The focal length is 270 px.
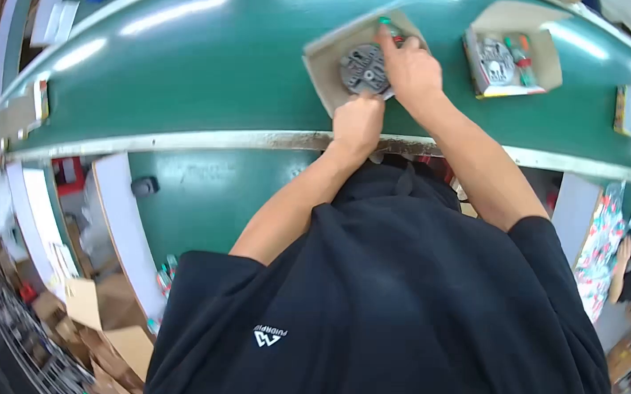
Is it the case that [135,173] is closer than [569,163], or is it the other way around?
[569,163]

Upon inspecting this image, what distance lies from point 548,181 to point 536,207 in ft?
4.160

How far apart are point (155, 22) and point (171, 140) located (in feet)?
1.859

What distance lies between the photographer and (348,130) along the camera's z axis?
0.419 metres

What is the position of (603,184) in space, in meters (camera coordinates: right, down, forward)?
(0.833, -0.031, 0.452)

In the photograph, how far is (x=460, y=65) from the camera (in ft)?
1.502

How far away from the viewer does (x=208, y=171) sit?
24.70 inches

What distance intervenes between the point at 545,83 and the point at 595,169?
336 mm

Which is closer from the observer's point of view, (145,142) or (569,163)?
(569,163)

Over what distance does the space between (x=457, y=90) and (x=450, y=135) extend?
9.64 inches

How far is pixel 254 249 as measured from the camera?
32.9cm

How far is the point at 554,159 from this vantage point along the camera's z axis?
462 millimetres

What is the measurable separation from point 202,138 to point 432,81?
515mm

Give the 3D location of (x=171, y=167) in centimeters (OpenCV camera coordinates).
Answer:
(-38.7, -7.4, 64.8)

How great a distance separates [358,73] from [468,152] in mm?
280

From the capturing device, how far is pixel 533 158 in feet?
1.584

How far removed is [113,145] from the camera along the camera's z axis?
0.638 metres

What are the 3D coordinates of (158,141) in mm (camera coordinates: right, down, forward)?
(-417, -141, 621)

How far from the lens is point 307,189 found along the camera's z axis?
379 mm

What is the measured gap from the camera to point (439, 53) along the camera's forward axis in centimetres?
47.6
